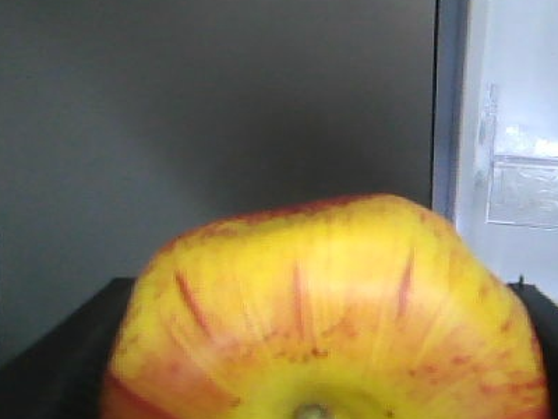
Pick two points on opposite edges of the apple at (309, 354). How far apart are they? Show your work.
Real size ~ 5.8 cm
Endpoints: (112, 354), (540, 354)
Apparent size = 540 - 112 = 428 px
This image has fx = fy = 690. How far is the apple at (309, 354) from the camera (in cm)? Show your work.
Distance from the camera = focal length * real size / apparent size = 690 * 5.8 / 428 = 9.4 cm
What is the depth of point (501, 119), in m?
0.533
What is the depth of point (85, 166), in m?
1.602
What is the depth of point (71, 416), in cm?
8.2
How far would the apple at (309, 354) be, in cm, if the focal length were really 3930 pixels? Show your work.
Distance from the camera = focal length * real size / apparent size = 3930 * 5.8 / 428 = 53.3 cm
